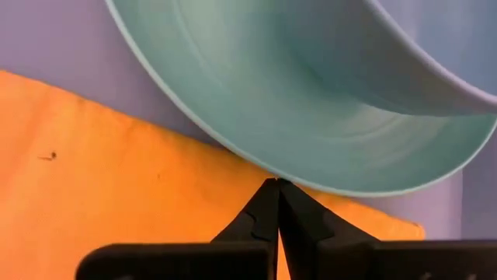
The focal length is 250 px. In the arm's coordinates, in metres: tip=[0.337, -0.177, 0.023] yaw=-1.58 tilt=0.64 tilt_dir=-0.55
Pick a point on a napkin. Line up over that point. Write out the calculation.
Napkin: pixel (116, 179)
Where the gripper would land: (256, 187)
Gap right in the image ≈ -0.064 m
Gap up in the image ≈ 0.002 m
Image right, in the arm's axes = (cos(yaw), sin(yaw)) = (cos(-1.58), sin(-1.58)) = (-0.009, -1.000)
Image up, in the arm's axes = (-sin(yaw), cos(yaw)) = (1.000, -0.009)
Move = gap right * image right + gap up * image up = -0.064 * (-0.009, -1.000) + 0.002 * (1.000, -0.009) = (0.003, 0.064) m
Target = tip + move = (0.337, -0.177) + (0.003, 0.064) = (0.340, -0.113) m
Length of the move = sqrt(0.003^2 + 0.064^2) = 0.064 m
Lined up before moving (within 0.02 m)? 0.064 >= 0.02, so no
